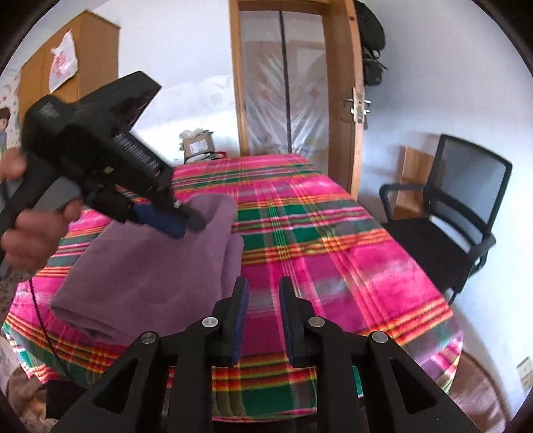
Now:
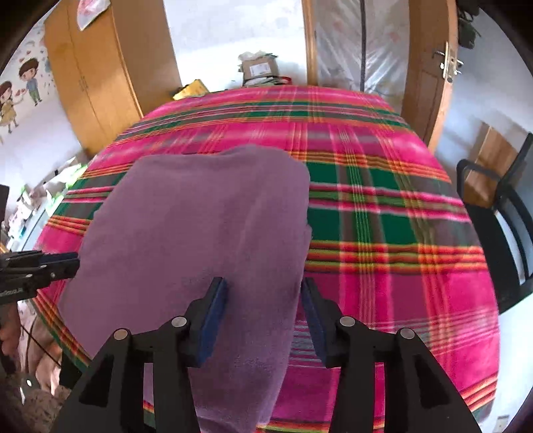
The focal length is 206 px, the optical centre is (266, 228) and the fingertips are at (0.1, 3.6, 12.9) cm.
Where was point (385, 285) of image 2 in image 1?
[301, 264]
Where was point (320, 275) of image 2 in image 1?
[249, 267]
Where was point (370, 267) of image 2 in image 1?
[287, 257]
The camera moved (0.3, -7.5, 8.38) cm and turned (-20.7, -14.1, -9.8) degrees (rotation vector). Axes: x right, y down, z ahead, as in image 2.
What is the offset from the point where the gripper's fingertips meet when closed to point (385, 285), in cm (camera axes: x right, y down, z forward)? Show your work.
Same point in image 1: (301, 264)
Lens distortion: too large to triangulate
Depth ≈ 13.7 cm
Right of the camera ≈ 9.4 cm
Down from the camera ≈ 4.5 cm
From the fingertips = (right, down, depth) - fingertips = (9.4, 4.5, 13.7) - (0.1, 3.6, 12.9) = (9.3, 0.9, 0.8) cm
Would closing now pinch that exact spot? no
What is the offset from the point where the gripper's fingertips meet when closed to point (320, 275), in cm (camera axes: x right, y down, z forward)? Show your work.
Same point in image 1: (249, 267)
Lens distortion: small
Corrected for the turn = (249, 267) rotated by (20.7, 14.1, 9.8) degrees = (300, 193)
Disparity in y = 193 - 275 = -82 px
Pixels from centre = 193 - 228 = -35 px
Depth = (focal length * move down - pixels from centre * move ahead) / disparity = (206 * (-7.5) - (-35) * 8.38) / (-82) = (-1545 - (-293.3)) / (-82) = -1251.7 / (-82) = 15.3 cm
Right of the camera ≈ 4.2 cm
Down from the camera ≈ 3.6 cm
From the fingertips = (right, down, depth) - fingertips = (4.2, 3.6, 15.3) - (0.1, 3.6, 12.9) = (4.1, 0.0, 2.4) cm
Would closing now pinch that exact spot? no
